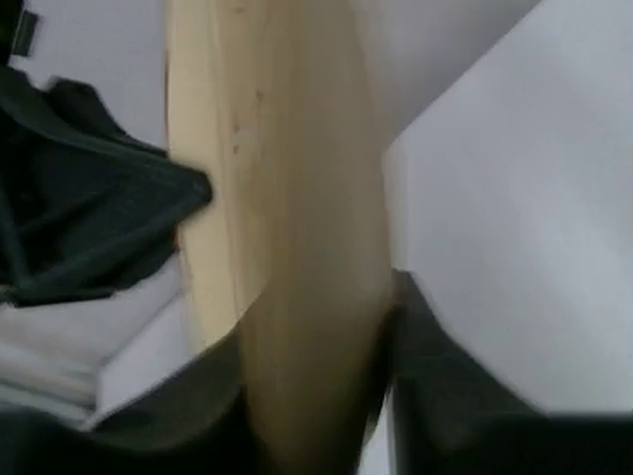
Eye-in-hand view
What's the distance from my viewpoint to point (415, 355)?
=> 9.5 centimeters
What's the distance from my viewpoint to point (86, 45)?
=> 55.1 centimeters
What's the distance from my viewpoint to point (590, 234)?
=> 39.7 centimeters
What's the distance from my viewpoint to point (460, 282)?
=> 45.9 centimeters
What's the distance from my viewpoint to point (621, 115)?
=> 41.5 centimeters
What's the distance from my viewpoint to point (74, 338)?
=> 79.8 centimeters
